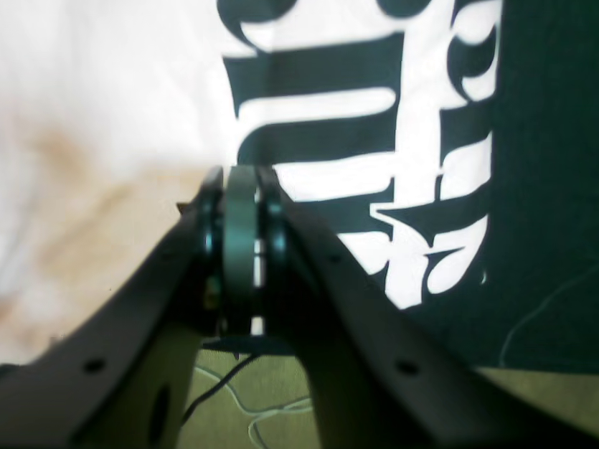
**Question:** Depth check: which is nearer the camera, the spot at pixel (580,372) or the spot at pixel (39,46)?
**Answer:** spot at pixel (39,46)

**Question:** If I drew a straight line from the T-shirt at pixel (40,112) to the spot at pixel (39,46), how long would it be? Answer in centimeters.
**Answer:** 2.7

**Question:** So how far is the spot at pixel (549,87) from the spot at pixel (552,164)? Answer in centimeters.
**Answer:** 3.3

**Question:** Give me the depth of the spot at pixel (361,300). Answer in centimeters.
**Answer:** 7.3

